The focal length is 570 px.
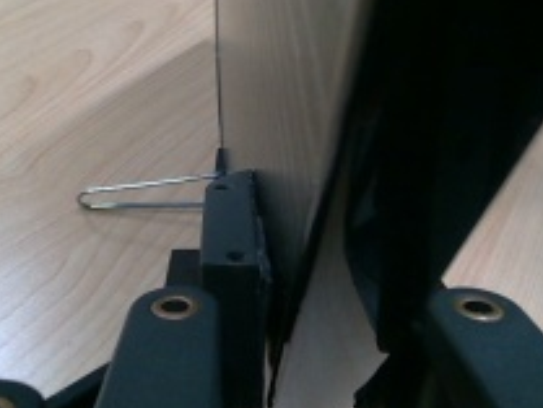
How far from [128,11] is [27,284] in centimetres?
20.7

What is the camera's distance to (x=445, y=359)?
72 mm

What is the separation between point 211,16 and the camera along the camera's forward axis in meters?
0.398

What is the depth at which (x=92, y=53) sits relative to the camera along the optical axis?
33.4cm

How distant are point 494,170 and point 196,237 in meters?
0.243

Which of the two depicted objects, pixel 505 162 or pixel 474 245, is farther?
pixel 474 245

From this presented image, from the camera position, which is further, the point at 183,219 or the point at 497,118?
the point at 183,219

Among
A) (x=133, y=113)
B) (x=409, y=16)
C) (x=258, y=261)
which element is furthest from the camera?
(x=133, y=113)

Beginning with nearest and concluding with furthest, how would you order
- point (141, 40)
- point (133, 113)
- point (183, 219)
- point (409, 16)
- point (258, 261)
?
point (409, 16)
point (258, 261)
point (183, 219)
point (133, 113)
point (141, 40)

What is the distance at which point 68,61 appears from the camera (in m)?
0.325

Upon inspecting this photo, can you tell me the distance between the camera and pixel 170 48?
363 millimetres

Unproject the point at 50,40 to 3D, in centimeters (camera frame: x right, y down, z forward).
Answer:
(-13.2, -9.7, 32.8)

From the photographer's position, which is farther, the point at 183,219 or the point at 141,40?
the point at 141,40

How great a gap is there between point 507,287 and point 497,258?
0.065 feet

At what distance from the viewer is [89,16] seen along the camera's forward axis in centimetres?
35.2

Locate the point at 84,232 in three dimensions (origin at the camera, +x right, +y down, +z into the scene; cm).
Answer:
(-9.1, 1.4, 26.6)

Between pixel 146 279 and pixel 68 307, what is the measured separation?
3.9 centimetres

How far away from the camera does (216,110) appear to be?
0.346 m

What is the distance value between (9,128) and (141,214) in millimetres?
82

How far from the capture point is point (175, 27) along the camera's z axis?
0.377 meters

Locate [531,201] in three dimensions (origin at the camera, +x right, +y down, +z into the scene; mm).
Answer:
(184, -2, 413)

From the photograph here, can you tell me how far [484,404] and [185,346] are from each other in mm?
34

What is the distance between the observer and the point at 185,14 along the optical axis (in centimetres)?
38.8
